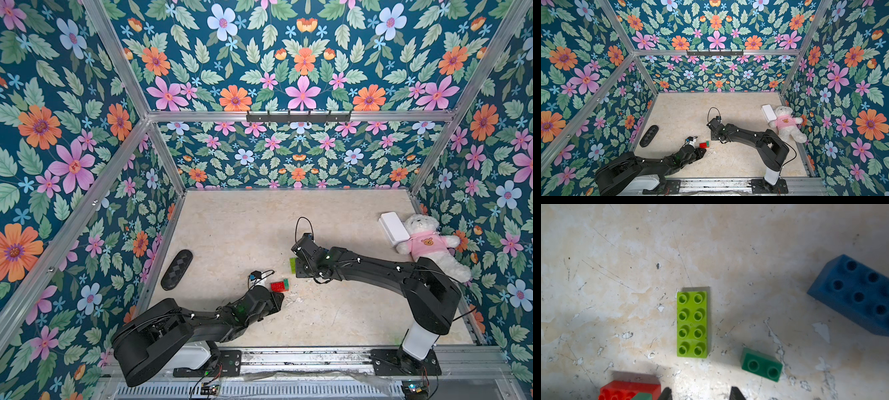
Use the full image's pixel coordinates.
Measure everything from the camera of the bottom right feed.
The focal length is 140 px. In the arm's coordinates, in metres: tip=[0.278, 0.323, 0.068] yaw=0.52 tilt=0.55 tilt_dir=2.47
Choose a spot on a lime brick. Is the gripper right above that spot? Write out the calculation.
Lime brick: at (692, 323)
Where the gripper would land: (709, 368)
Error right in the picture ≈ -0.015 m
Error up in the picture ≈ 0.043 m
Picture right, in the arm's axes = (cos(yaw), sin(yaw)) = (cos(0.52), sin(0.52)) = (0.868, 0.497)
Picture up, in the arm's axes = (-sin(yaw), cos(yaw)) = (-0.497, 0.868)
Move = error right · picture right + error up · picture up = -0.015 · (0.868, 0.497) + 0.043 · (-0.497, 0.868) = (-0.034, 0.030) m
Target = tip + move = (0.278, 0.323) + (-0.034, 0.030) = (0.244, 0.353) m
Length of the move = √((-0.034)² + 0.030²) = 0.045 m
Lined up (within 0.02 m)? 0.045 ≥ 0.02, so no
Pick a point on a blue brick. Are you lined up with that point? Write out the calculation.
Blue brick: at (855, 296)
Where the gripper would land: (709, 368)
Error right in the picture ≈ 0.117 m
Error up in the picture ≈ 0.065 m
Picture right, in the arm's axes = (cos(yaw), sin(yaw)) = (cos(0.52), sin(0.52)) = (0.868, 0.497)
Picture up, in the arm's axes = (-sin(yaw), cos(yaw)) = (-0.497, 0.868)
Move = error right · picture right + error up · picture up = 0.117 · (0.868, 0.497) + 0.065 · (-0.497, 0.868) = (0.069, 0.115) m
Target = tip + move = (0.278, 0.323) + (0.069, 0.115) = (0.347, 0.438) m
Length of the move = √(0.069² + 0.115²) = 0.134 m
Lined up (within 0.02 m)? 0.134 ≥ 0.02, so no
